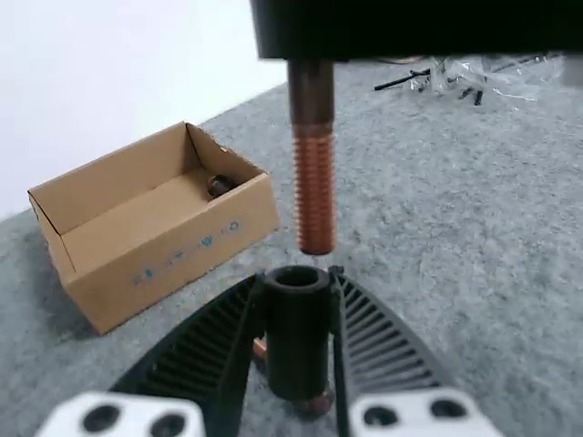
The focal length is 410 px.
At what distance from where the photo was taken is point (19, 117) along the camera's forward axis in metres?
0.39

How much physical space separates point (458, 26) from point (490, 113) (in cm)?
40.0

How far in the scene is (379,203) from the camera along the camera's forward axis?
33.1cm

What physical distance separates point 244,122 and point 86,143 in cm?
17.5

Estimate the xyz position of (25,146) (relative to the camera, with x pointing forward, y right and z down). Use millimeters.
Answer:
(404, -260, -70)

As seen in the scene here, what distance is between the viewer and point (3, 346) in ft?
0.93

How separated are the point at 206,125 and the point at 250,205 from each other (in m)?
0.25

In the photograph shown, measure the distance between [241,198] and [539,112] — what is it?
0.994ft

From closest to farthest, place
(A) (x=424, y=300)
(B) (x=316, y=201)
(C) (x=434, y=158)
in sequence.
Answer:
(B) (x=316, y=201) < (A) (x=424, y=300) < (C) (x=434, y=158)

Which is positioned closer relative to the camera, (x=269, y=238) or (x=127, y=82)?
(x=269, y=238)

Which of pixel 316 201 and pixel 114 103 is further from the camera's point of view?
pixel 114 103

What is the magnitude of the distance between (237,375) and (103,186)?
0.33 meters

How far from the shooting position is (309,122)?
3.37 inches

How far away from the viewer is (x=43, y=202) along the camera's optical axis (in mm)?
350

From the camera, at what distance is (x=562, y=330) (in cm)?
22.0

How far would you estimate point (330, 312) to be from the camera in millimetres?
121

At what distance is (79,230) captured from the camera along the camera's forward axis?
1.217 ft

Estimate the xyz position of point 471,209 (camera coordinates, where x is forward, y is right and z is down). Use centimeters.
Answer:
(30.4, 13.2, -0.6)

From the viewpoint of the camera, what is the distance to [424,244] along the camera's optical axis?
28.5 centimetres

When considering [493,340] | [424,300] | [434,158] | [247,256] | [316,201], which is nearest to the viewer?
[316,201]

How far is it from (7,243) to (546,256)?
0.44m

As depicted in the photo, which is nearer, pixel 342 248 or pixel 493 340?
pixel 493 340

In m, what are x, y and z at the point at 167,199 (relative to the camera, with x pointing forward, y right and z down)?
(0.388, -0.117, -0.017)
